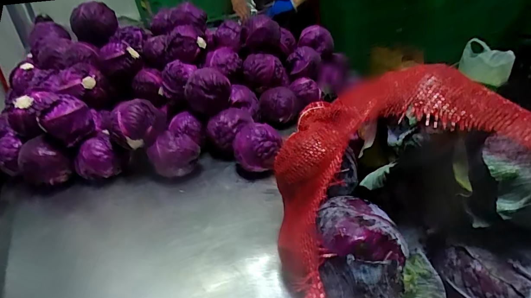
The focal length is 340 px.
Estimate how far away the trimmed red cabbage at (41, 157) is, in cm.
85.3
